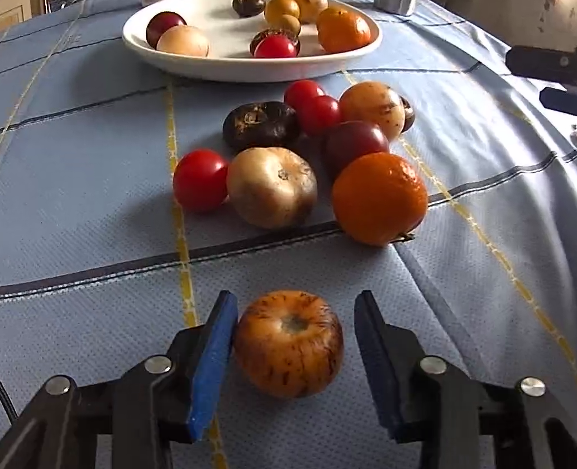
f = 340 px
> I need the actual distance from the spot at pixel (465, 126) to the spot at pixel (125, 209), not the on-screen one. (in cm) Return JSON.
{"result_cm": 26.4}
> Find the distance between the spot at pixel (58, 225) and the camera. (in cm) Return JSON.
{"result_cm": 16.2}
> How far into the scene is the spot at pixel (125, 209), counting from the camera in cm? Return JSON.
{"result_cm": 17.4}
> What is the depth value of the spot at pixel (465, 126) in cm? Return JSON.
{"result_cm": 25.4}
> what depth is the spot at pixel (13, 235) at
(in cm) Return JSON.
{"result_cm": 15.4}
